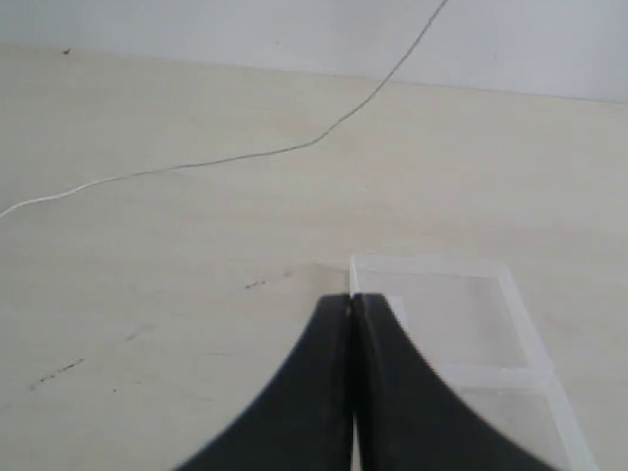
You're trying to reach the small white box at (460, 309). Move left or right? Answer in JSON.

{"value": "right"}

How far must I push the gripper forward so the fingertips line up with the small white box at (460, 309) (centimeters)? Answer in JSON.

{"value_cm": 22.7}

